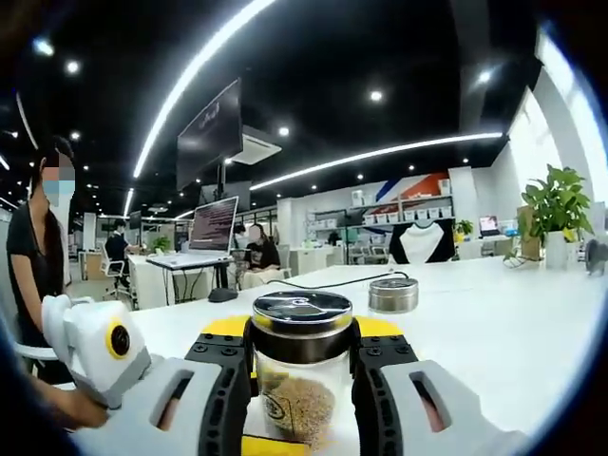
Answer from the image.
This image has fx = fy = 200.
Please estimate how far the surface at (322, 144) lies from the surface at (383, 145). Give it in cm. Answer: around 134.2 cm
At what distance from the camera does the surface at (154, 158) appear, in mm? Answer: around 3253 mm
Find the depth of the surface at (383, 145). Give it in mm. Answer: around 3833 mm
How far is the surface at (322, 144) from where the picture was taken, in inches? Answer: around 151.0 in
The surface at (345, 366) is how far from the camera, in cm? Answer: around 8.7 cm
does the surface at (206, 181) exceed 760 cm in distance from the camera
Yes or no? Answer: no
